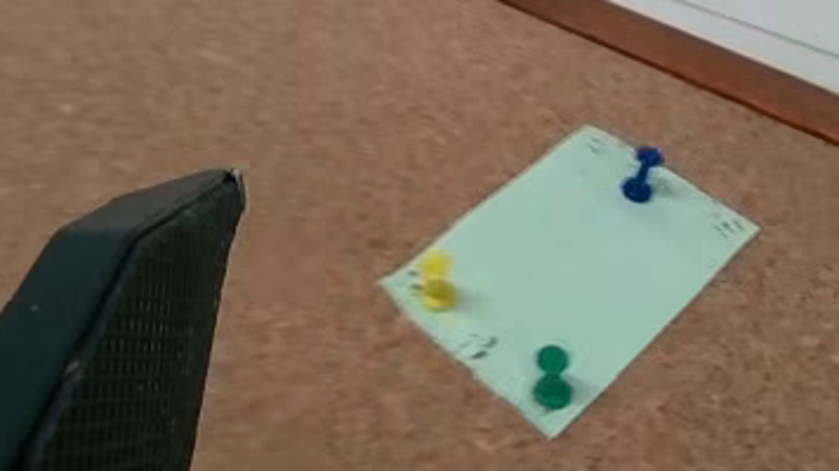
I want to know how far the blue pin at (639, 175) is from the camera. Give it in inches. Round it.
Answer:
Somewhere near 9 inches.
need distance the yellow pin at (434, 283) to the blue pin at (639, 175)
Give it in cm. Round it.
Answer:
Straight line: 6 centimetres.
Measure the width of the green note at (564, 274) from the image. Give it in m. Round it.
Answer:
0.05 metres, roughly.
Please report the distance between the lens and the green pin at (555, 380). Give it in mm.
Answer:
Its depth is about 182 millimetres.
